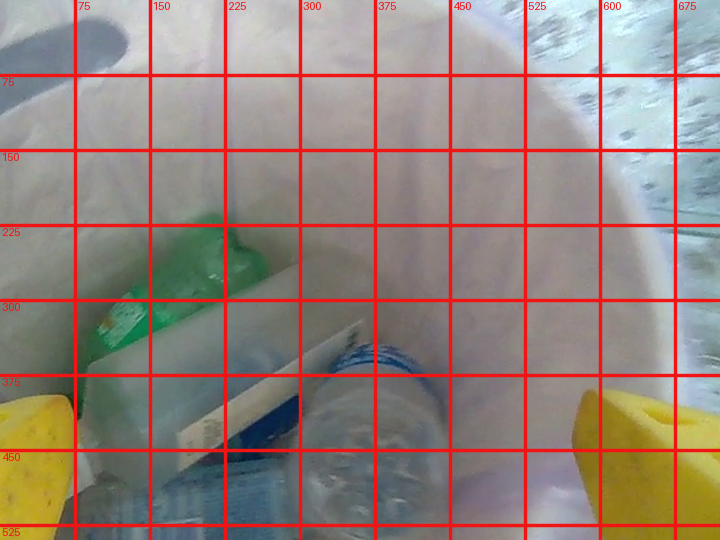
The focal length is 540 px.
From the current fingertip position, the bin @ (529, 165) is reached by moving 0.07 m right, 0.01 m up and 0.11 m forward.
